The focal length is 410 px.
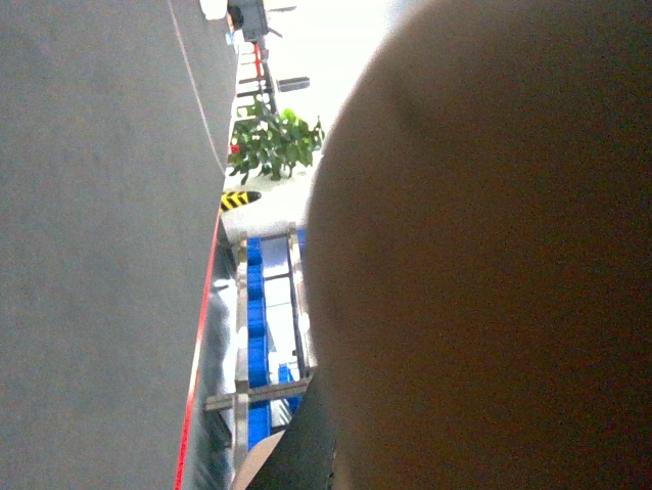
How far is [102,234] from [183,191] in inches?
14.24

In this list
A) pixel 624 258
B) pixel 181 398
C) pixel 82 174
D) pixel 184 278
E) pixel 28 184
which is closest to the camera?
pixel 624 258

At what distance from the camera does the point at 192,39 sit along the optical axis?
1230mm

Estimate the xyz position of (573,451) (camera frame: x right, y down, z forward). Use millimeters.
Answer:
(27, 22, 43)

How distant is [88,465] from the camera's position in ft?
1.193

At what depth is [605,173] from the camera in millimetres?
43

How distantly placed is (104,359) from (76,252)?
11.4cm

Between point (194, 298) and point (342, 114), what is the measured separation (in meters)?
0.757

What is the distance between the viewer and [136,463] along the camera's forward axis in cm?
44.2

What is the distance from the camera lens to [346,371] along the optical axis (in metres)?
0.059

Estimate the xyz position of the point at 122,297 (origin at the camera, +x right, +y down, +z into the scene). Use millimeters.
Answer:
(-243, 62, 492)

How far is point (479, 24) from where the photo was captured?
0.165ft

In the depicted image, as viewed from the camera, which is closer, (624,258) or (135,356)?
(624,258)

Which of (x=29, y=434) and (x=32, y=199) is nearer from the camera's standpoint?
(x=29, y=434)

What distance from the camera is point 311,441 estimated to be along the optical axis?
0.267ft

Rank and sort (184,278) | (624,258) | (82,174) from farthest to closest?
1. (184,278)
2. (82,174)
3. (624,258)

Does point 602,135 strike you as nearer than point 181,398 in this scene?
Yes

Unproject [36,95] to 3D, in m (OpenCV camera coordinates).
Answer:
(-0.281, -0.145, 0.405)

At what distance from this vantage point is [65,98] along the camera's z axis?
0.455 metres

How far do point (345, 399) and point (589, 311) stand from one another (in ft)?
0.112

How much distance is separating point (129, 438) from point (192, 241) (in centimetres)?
44.5

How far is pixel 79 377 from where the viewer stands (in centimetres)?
37.7

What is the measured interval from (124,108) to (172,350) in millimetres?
361
